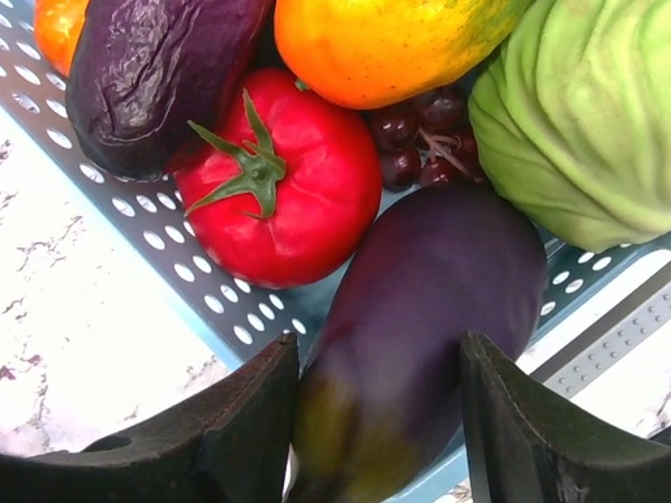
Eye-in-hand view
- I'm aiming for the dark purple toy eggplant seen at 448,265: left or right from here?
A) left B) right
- B) right
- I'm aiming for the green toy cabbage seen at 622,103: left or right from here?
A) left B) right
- B) right
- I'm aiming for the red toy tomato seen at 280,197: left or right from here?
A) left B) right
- A) left
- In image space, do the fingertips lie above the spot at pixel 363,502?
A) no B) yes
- B) yes
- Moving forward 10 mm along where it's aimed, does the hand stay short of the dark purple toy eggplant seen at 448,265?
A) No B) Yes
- B) Yes
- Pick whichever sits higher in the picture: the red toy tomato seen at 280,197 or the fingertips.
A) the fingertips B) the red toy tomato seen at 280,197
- B) the red toy tomato seen at 280,197
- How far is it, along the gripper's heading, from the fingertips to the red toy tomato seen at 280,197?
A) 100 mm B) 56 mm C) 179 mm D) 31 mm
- B) 56 mm
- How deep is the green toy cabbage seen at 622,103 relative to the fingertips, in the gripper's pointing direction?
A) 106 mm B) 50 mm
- B) 50 mm
